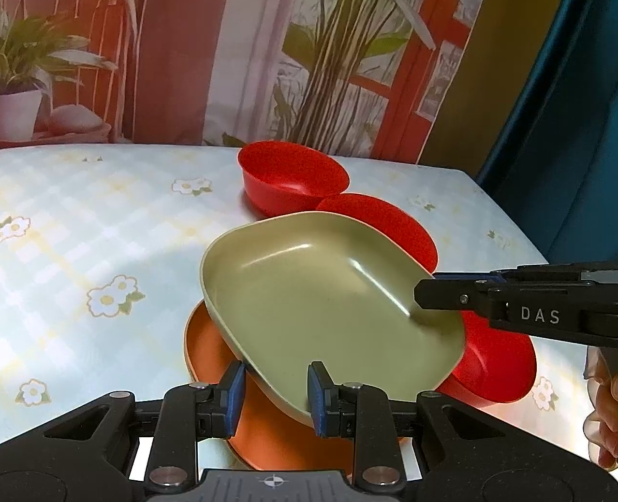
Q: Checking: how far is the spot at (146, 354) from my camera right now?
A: 22.4 cm
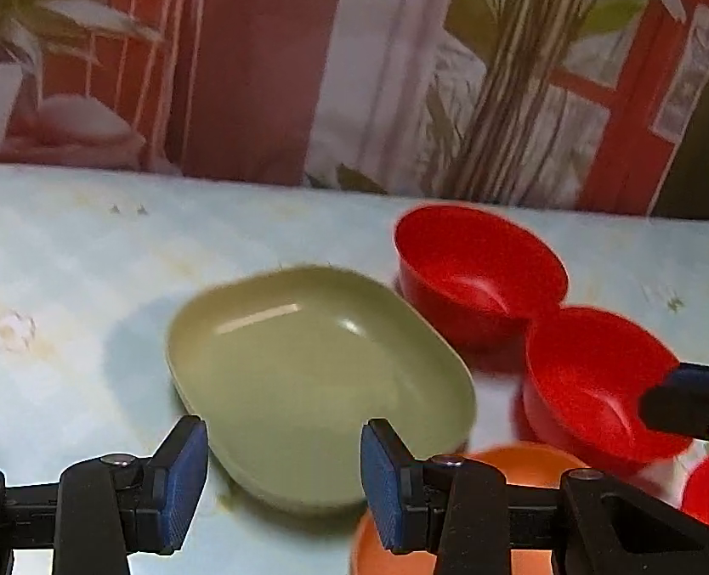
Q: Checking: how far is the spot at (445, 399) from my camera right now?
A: 34.2 cm
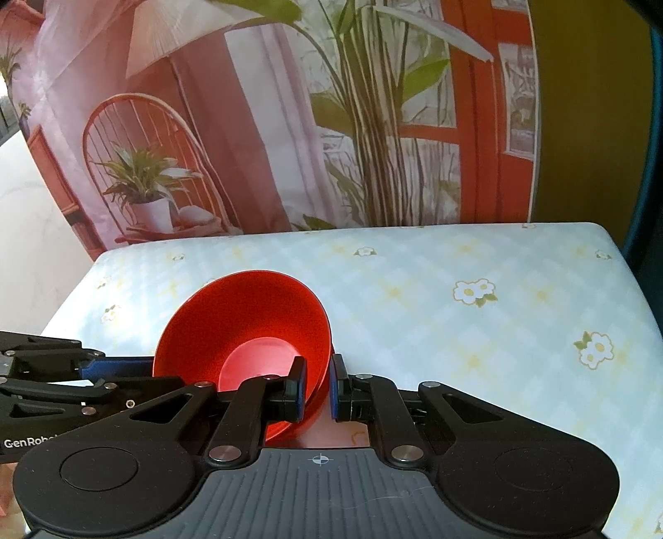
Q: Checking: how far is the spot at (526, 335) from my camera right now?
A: 22.8 cm
